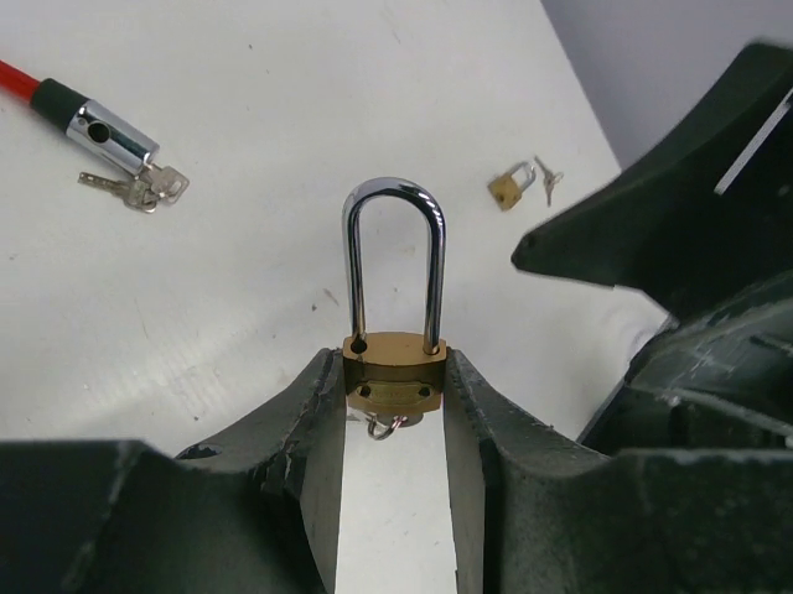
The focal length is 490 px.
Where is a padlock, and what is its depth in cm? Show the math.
Pixel: (394, 370)
Edge pixels: (350, 301), (440, 301)
Apparent size = 440 - 350 = 90 px
True size: about 2.5 cm
Distance from the camera = focal length * true size / apparent size = 490 * 2.5 / 90 = 13.6 cm
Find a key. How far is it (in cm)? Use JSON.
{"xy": [552, 178], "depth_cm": 53.9}
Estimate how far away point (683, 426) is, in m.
0.431
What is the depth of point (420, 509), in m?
0.346
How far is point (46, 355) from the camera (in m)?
0.241
